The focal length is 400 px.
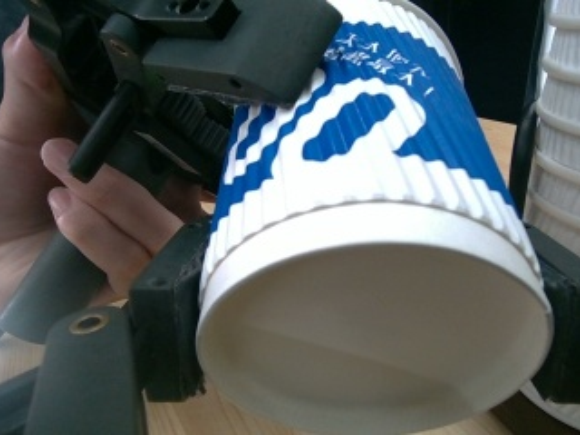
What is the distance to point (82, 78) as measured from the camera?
13.0 centimetres

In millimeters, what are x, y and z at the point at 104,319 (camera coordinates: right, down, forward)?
(-29, 16, 65)

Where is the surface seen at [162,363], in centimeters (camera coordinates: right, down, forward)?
(-2.2, 2.5, 6.9)

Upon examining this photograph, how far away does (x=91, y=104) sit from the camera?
136 mm

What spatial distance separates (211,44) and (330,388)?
0.084 m

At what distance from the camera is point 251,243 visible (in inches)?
2.40

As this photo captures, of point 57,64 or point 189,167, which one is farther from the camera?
point 189,167

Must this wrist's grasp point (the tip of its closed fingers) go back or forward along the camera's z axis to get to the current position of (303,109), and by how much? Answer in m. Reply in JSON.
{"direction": "back", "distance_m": 0.037}

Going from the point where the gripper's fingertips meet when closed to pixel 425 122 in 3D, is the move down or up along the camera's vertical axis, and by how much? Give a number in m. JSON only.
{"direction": "up", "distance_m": 0.023}

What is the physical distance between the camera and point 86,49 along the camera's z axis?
0.405 ft

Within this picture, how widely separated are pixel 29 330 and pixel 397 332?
12.7 centimetres

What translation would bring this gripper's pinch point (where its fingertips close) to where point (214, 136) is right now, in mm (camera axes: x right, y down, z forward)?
(-46, -37, 43)

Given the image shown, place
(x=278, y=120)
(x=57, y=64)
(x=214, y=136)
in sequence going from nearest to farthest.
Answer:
(x=278, y=120), (x=57, y=64), (x=214, y=136)

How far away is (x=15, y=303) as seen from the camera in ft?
0.455

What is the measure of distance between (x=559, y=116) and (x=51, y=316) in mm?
179

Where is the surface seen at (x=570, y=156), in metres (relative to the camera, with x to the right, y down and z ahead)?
(0.089, -0.019, 0.118)

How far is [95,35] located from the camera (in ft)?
0.396

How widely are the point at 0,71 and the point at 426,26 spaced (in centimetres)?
111.5

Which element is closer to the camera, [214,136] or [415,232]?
[415,232]

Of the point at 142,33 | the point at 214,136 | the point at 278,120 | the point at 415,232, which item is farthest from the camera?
the point at 214,136

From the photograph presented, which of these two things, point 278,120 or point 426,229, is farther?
point 278,120

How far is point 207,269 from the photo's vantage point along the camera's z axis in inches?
2.65

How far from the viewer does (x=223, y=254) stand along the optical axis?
64mm

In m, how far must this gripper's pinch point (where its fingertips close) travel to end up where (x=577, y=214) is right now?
0.076

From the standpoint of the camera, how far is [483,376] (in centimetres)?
7.3

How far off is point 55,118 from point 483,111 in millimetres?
1556

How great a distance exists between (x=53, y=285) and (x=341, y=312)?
0.374ft
